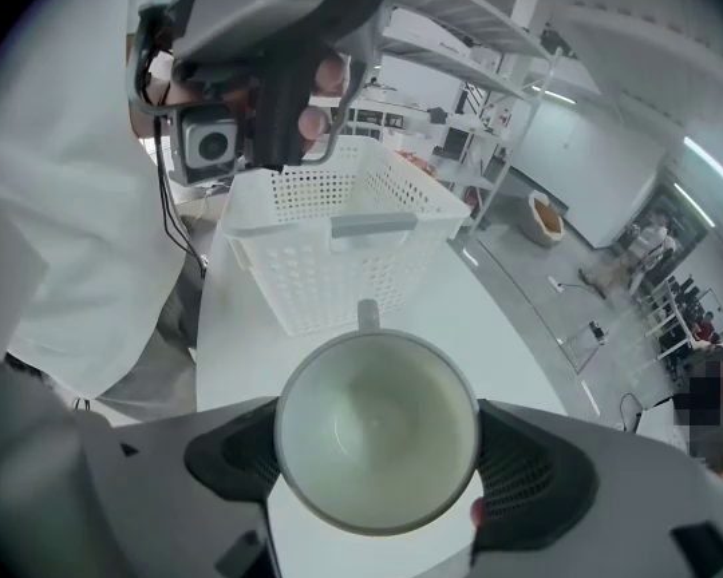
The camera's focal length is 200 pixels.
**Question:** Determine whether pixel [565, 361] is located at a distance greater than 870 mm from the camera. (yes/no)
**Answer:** Yes

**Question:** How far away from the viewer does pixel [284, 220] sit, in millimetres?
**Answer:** 501 mm

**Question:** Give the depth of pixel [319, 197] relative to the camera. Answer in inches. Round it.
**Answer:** 19 in

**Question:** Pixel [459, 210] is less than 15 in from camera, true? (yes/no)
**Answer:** Yes

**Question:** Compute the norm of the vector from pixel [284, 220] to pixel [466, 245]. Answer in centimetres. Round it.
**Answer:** 204 cm

